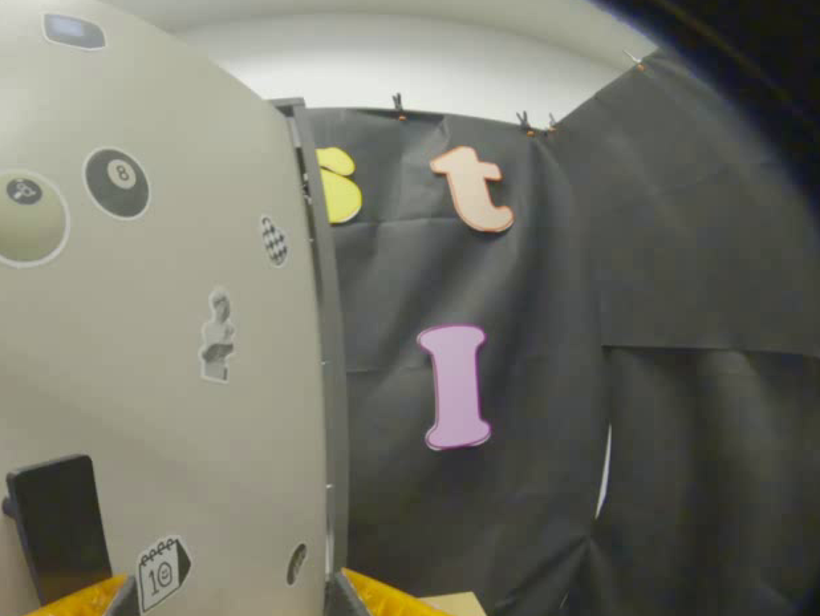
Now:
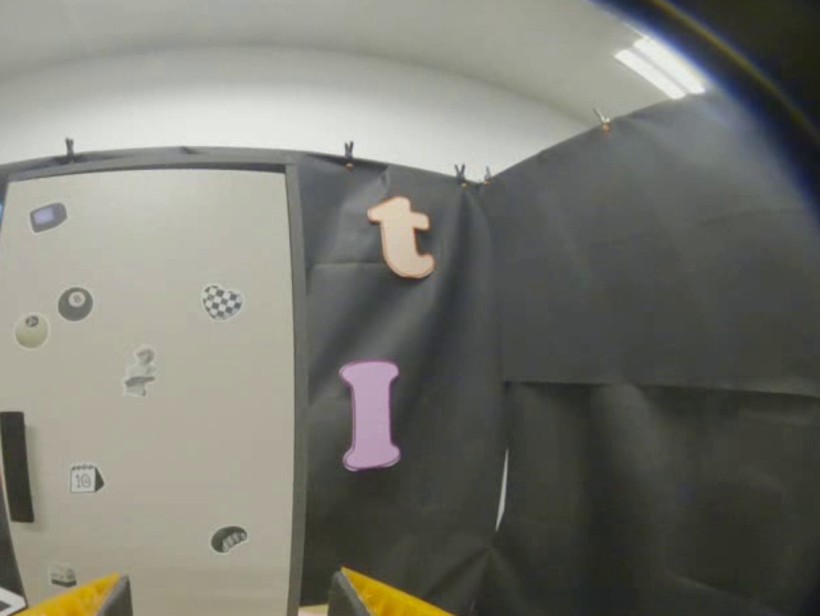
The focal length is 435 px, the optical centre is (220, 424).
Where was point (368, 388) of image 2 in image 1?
[451, 356]
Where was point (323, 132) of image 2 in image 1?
[367, 89]
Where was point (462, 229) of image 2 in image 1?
[538, 178]
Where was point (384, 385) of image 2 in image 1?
[469, 352]
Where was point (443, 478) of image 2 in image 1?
[538, 459]
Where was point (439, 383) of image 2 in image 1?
[533, 349]
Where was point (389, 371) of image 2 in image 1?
[474, 336]
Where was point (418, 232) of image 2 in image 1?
[490, 183]
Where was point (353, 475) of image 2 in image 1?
[437, 455]
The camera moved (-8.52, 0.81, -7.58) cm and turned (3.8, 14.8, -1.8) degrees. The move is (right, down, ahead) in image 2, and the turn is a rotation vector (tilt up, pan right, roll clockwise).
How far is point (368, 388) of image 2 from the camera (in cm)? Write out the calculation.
In image 1: (451, 356)
Lens distortion: too large to triangulate
Estimated depth ≈ 98.0 cm
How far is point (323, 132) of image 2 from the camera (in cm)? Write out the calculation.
In image 1: (367, 89)
Lens distortion: too large to triangulate
Estimated depth ≈ 92.6 cm
